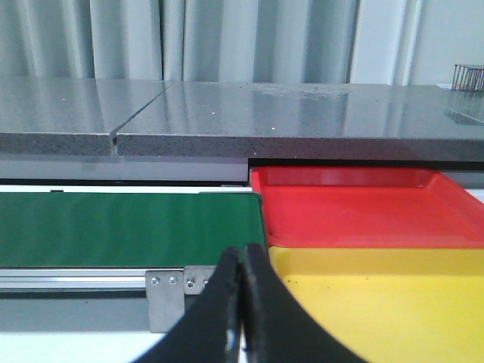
Sideways adjustment for the yellow tray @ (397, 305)? I need it in cm. A rough figure will do. Leave out the unit. Positive means right.
15
Along the gripper's pointing direction, how far is the fingertip plane from the yellow tray? I need it in cm. A rough figure will do. Leave out the unit.
21
